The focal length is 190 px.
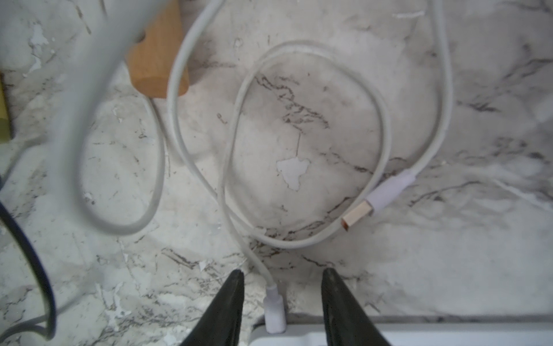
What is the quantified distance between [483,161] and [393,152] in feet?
0.122

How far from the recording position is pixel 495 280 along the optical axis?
0.288 ft

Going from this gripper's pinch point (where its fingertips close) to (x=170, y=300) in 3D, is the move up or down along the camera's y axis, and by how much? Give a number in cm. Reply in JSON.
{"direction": "down", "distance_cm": 2.1}

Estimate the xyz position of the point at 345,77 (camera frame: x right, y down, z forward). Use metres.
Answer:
(0.032, -0.041, 0.090)

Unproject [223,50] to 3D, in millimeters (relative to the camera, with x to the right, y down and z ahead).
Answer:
(-28, -57, 98)

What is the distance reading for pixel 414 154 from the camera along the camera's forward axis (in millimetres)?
89

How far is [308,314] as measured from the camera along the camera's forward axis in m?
0.102

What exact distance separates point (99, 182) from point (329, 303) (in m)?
0.142

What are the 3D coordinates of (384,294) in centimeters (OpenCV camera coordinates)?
(5.3, 5.7, 9.6)

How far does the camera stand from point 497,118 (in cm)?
8.3

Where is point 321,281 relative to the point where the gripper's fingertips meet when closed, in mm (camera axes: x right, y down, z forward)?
(22, 2, 4)

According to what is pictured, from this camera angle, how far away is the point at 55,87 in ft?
0.377

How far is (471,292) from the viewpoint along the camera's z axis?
0.294 feet

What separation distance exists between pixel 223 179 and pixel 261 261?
4.6 cm

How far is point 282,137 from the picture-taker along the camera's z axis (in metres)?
0.097

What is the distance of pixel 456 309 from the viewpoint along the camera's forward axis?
9.1 centimetres

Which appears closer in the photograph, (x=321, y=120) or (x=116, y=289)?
(x=321, y=120)

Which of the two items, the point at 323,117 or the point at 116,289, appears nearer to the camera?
the point at 323,117

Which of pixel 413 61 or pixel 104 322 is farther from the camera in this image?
pixel 104 322

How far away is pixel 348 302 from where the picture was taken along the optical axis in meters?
0.072

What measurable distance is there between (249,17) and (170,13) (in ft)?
0.115

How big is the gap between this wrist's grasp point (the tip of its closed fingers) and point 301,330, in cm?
3.1

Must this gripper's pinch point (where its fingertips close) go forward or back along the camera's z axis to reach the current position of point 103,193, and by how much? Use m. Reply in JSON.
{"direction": "forward", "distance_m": 0.021}

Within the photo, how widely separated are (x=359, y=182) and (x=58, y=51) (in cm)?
18.3

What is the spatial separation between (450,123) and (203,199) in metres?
0.124
